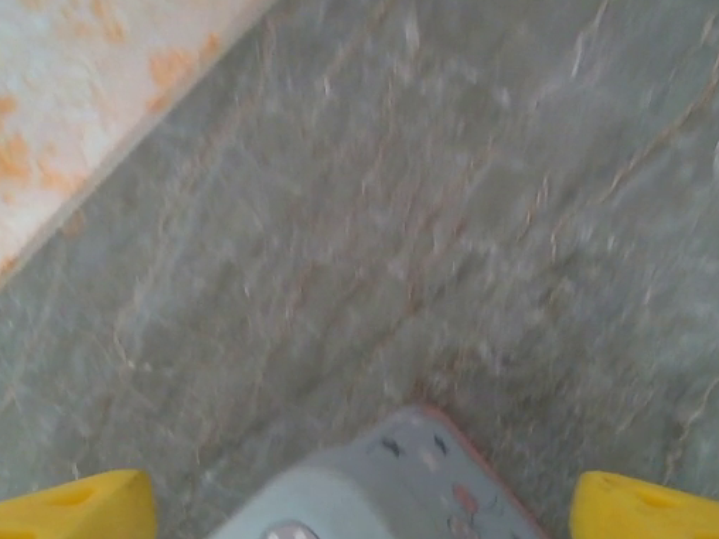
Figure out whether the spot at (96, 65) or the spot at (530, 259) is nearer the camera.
the spot at (530, 259)
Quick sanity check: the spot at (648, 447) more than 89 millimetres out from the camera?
yes
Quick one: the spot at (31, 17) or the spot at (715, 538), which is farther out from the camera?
the spot at (31, 17)
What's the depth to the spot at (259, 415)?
around 191 millimetres
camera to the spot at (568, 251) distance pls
around 157 millimetres
